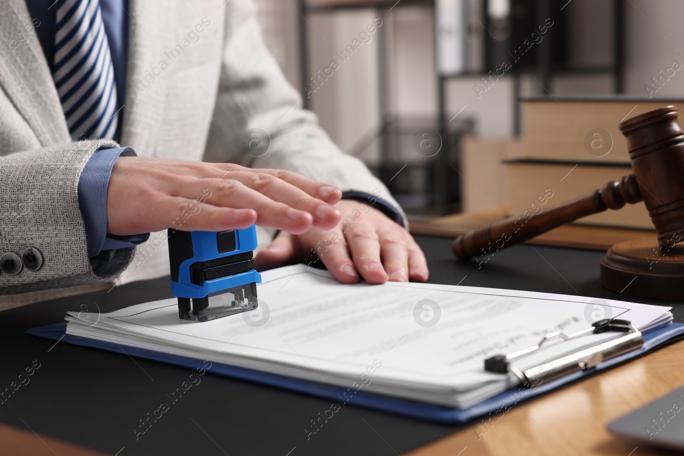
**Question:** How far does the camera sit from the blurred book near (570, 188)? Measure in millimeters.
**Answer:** Around 974 mm

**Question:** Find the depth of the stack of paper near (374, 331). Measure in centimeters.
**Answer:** Around 61.2 cm

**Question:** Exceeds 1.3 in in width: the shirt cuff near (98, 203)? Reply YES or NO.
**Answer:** YES

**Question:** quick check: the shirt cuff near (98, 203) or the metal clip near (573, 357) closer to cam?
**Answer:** The metal clip

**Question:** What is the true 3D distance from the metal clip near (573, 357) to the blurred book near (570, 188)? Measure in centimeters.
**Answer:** Around 43.7 cm

